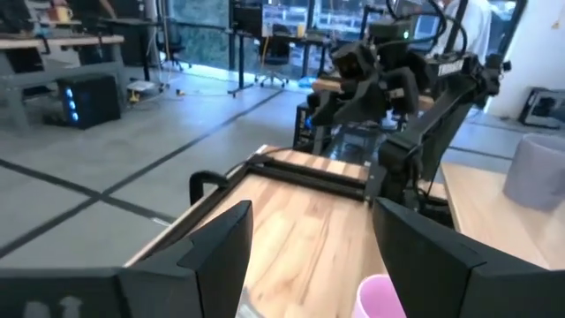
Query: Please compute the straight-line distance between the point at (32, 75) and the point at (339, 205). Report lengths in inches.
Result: 137.6 in
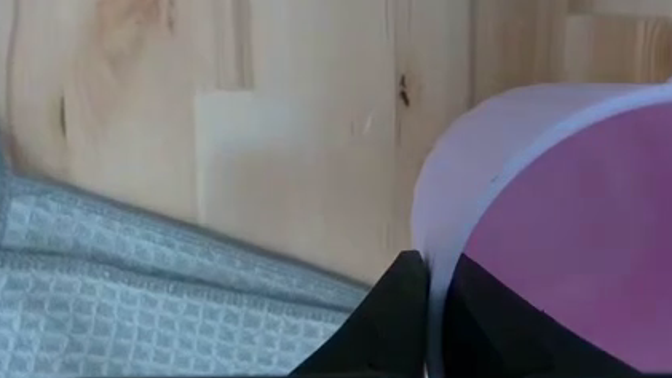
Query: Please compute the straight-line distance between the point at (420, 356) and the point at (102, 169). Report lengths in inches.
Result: 6.1 in
